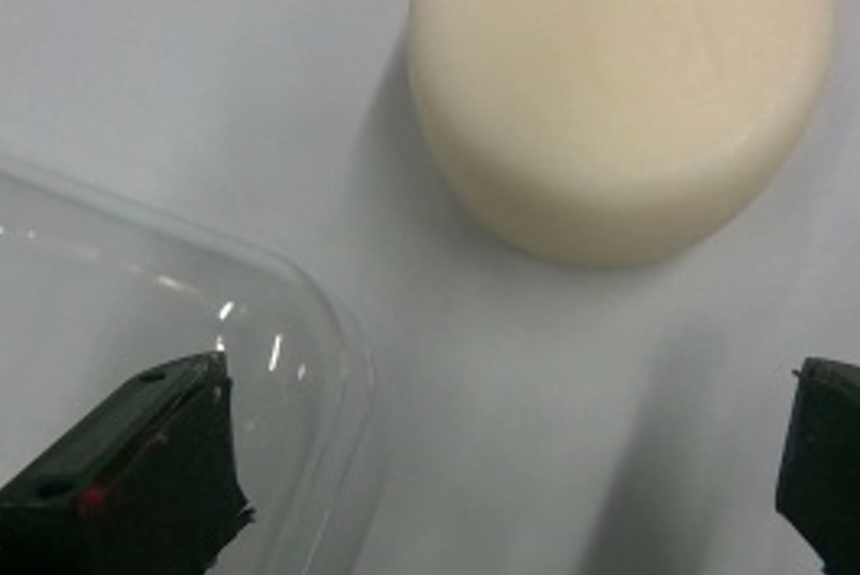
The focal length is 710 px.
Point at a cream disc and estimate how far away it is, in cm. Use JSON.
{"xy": [618, 95], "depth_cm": 9.9}
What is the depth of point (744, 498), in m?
0.13
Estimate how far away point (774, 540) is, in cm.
12.7
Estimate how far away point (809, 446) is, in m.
0.09
